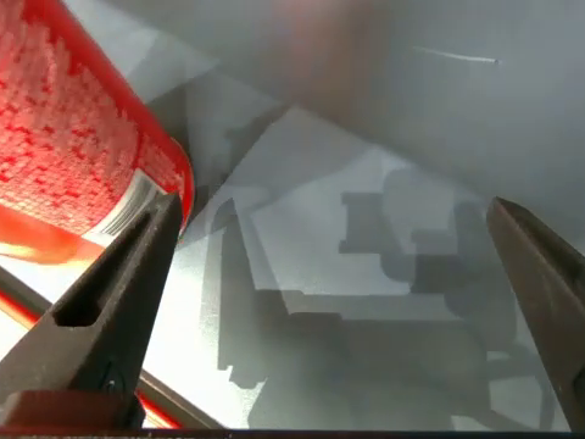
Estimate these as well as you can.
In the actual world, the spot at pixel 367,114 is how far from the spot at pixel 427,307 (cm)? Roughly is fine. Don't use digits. Nine centimetres.
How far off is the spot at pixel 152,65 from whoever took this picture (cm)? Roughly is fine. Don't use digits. Twenty centimetres.
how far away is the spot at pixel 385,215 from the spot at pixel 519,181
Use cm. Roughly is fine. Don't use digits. Six centimetres.
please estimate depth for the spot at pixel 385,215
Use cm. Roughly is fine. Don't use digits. Sixteen centimetres.
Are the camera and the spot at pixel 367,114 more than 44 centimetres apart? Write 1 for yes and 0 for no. 0
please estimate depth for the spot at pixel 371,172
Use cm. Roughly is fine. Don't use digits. Seventeen centimetres.
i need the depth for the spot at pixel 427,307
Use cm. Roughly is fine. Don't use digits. Fifteen centimetres.
